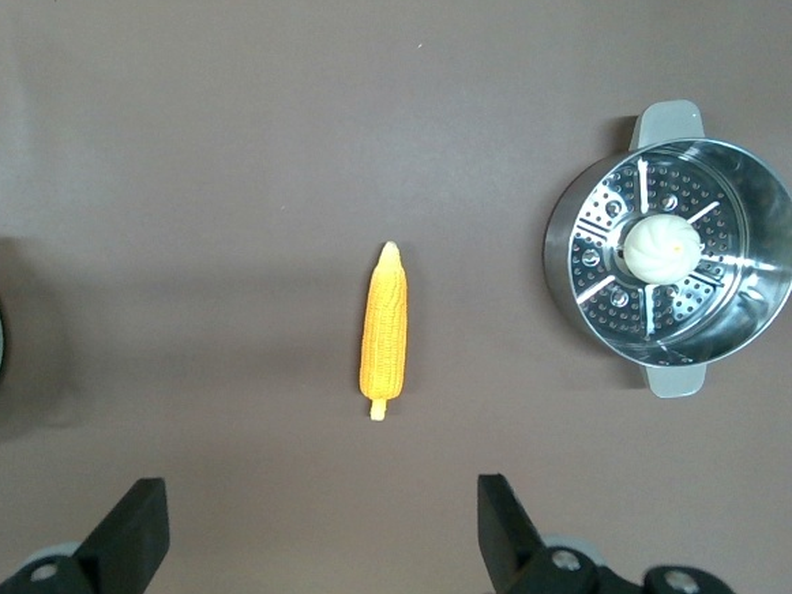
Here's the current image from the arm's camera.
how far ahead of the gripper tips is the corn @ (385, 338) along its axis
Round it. 0.43 meters
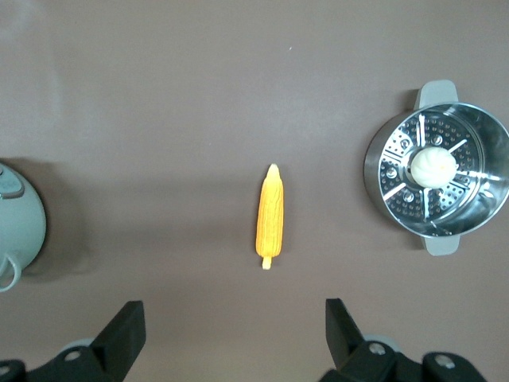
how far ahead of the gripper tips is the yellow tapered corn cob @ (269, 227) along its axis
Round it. 0.42 meters
